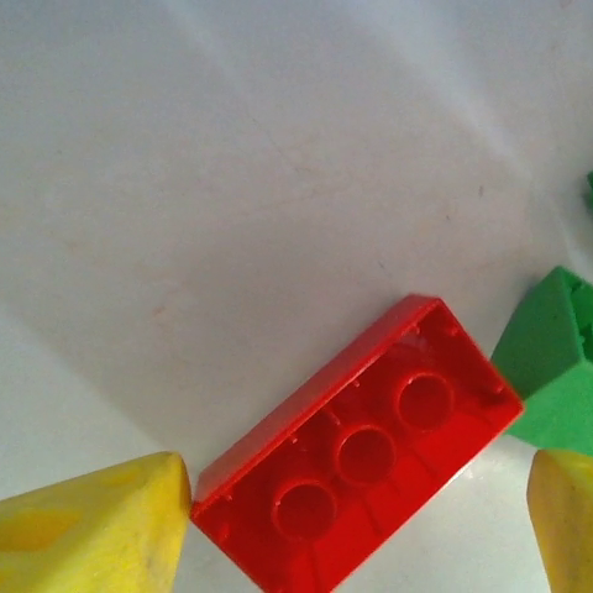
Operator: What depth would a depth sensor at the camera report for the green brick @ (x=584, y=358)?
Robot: Approximately 9.7 cm
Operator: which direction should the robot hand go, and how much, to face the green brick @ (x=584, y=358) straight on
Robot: 4.6 cm right; 1.8 cm up
